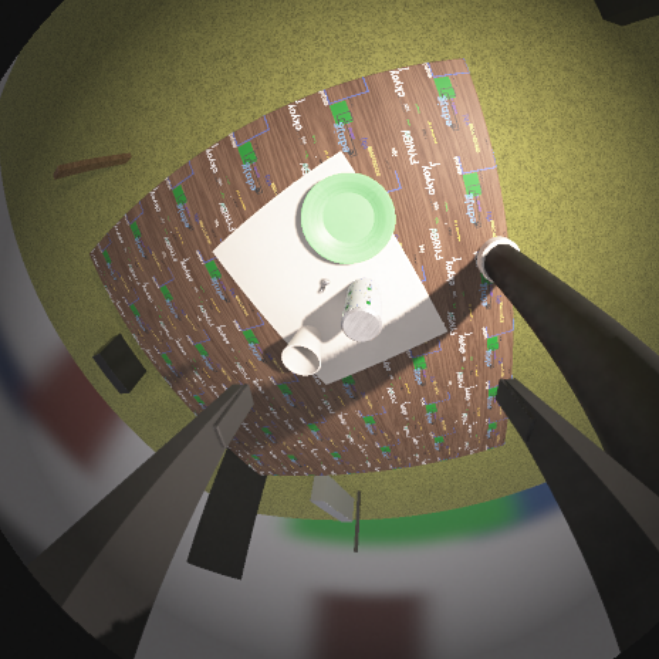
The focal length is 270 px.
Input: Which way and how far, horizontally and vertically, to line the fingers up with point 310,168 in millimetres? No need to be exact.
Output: Left: 106 millimetres / up: 185 millimetres.
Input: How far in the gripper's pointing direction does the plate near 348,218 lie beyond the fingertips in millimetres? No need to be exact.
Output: Approx. 385 millimetres.
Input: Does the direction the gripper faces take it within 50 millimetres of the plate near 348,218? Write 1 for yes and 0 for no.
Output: 0
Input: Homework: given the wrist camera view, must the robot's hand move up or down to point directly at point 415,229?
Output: Up.
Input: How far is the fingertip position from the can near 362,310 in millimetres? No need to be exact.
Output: Approx. 305 millimetres.
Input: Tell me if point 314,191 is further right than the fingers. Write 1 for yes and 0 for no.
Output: 0
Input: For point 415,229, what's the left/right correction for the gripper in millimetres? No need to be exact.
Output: Right: 79 millimetres.
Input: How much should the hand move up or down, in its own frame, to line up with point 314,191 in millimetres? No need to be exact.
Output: Up: 141 millimetres.
